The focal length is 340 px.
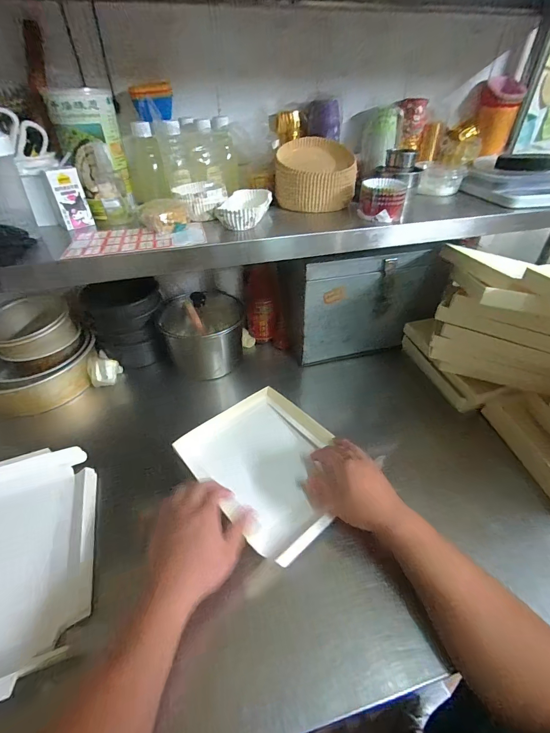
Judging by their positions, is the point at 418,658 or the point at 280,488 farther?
the point at 280,488

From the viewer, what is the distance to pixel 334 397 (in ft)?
2.682

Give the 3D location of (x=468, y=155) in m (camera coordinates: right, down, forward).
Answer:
(0.424, -0.462, 0.734)

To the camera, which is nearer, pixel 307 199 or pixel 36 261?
pixel 36 261

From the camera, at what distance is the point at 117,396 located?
2.457 feet

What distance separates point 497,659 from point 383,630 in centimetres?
11.5

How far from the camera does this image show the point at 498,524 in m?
0.490

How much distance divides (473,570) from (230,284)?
0.686 m

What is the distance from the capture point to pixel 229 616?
16.42 inches

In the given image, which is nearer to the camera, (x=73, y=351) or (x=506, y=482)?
(x=506, y=482)

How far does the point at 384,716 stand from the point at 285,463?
2.712 ft

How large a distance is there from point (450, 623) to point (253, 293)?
672 mm

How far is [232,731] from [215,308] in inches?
26.60

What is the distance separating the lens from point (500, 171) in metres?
0.680

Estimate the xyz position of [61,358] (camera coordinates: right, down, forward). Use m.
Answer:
(-0.461, -0.018, 0.726)

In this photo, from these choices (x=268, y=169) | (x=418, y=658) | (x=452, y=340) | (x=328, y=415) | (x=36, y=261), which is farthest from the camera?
(x=328, y=415)

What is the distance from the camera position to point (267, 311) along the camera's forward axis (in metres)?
0.802

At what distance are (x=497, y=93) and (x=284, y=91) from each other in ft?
1.534

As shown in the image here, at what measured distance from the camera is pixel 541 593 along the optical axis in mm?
430

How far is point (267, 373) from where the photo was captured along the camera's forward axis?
851mm

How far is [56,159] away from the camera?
0.555 meters

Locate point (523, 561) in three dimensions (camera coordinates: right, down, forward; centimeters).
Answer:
(33.7, 26.4, 45.5)

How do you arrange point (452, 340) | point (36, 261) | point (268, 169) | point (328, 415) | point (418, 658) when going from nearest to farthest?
point (418, 658) → point (36, 261) → point (452, 340) → point (268, 169) → point (328, 415)
